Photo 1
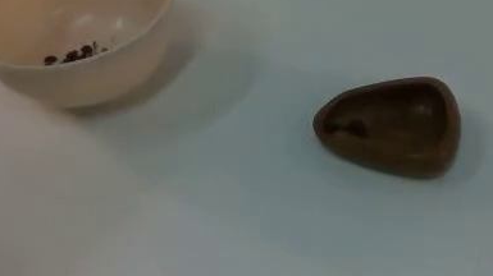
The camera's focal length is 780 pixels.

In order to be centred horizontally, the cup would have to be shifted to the left.
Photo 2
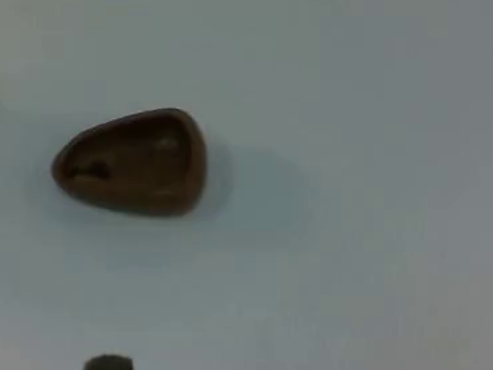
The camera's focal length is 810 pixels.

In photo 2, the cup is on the left.
